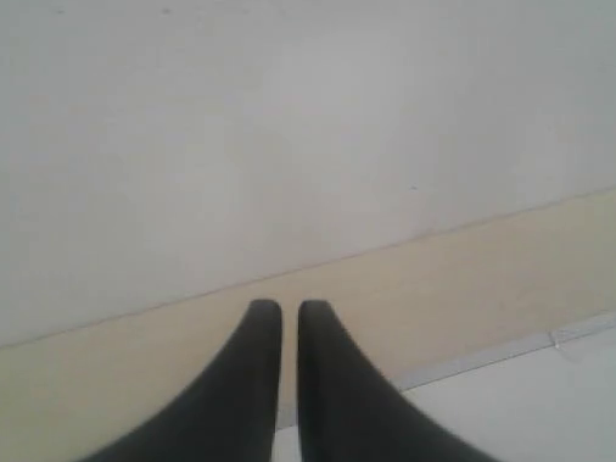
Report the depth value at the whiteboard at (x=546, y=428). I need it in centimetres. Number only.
47.4
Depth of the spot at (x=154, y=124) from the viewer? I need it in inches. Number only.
19.2
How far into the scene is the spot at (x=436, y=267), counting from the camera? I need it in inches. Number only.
25.1
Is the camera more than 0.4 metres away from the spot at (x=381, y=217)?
Yes.
